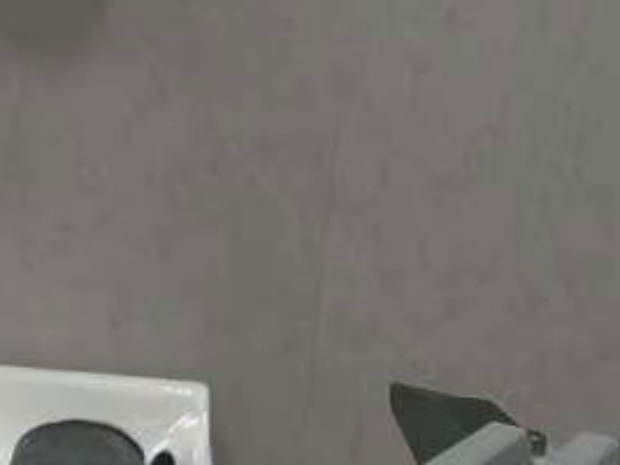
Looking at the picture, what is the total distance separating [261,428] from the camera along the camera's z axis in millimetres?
741

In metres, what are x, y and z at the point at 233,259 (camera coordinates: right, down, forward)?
(-0.062, 0.021, 0.716)

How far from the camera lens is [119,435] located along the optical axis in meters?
0.606

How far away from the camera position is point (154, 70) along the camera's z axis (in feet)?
2.231

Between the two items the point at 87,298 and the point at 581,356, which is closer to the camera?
the point at 87,298

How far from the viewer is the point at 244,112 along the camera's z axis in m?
0.699

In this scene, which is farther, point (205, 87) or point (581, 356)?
point (581, 356)

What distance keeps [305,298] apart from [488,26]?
0.828 ft

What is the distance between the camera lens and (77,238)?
0.686m

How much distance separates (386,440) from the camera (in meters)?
0.767

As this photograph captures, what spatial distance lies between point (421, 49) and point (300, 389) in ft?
0.925

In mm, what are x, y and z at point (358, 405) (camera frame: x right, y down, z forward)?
(35, 138, 756)

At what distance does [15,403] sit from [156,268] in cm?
14.9

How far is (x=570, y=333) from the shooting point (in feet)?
2.553

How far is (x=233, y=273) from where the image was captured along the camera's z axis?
71.8 centimetres

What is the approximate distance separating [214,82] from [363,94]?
0.115 m

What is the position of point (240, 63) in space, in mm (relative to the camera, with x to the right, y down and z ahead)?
(-54, -129, 693)

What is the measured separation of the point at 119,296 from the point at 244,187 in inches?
5.11

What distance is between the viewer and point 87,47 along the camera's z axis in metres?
0.666

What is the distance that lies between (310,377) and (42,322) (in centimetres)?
21.7
